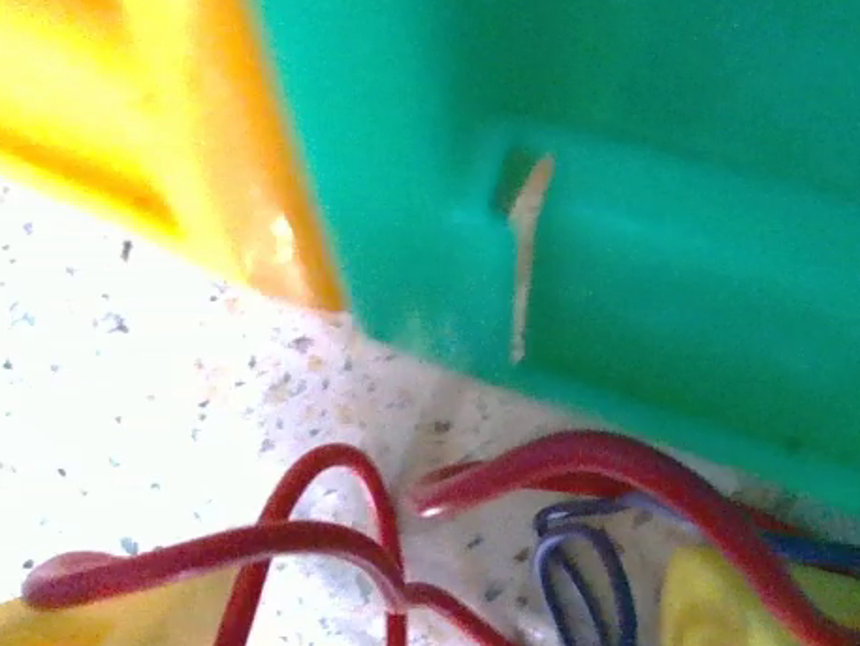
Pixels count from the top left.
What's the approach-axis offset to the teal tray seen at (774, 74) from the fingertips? In the pointing direction, the distance still to close between the jaws and the teal tray seen at (774, 74) is 1.6 cm.
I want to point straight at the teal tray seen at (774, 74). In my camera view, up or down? For the fingers to point right at the teal tray seen at (774, 74), the wrist-cam view says move up.
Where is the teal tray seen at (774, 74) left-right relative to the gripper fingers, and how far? To line the gripper up with the teal tray seen at (774, 74), it needs to move 3.5 cm right.
